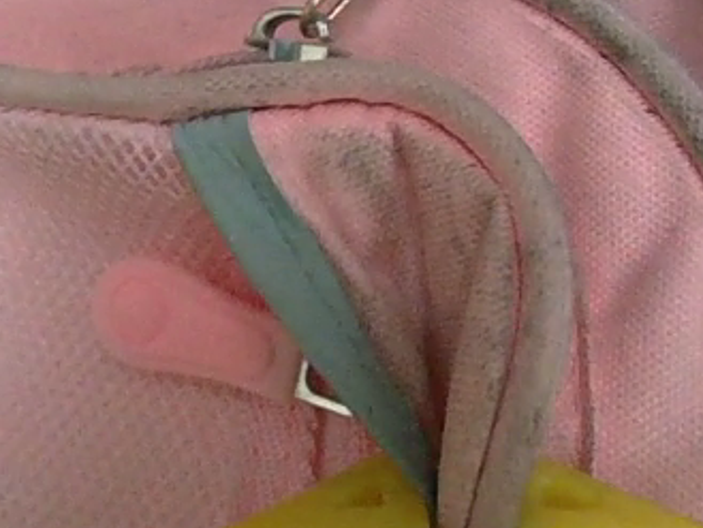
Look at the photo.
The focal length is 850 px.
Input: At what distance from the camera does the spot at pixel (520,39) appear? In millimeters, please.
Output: The camera is 100 mm from the spot at pixel (520,39).
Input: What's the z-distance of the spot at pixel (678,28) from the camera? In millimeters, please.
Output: 102 mm or so.
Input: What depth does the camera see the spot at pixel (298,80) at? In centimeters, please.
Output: About 9.4 cm.
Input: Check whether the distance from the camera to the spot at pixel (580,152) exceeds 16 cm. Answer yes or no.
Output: No
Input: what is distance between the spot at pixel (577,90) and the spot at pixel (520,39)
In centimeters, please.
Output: That's roughly 1.0 cm.
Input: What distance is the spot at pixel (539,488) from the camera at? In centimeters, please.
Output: Its depth is about 8.3 cm.
